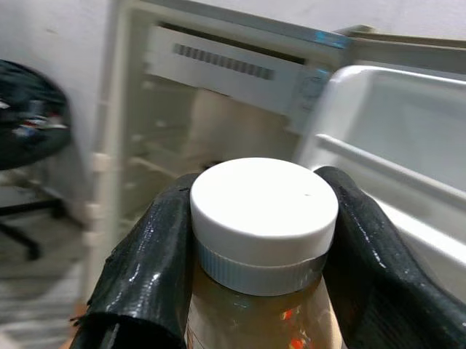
Input: Does a 0.8 inches opening suffice to grasp the white screw cap across its width? Yes or no?
Output: no
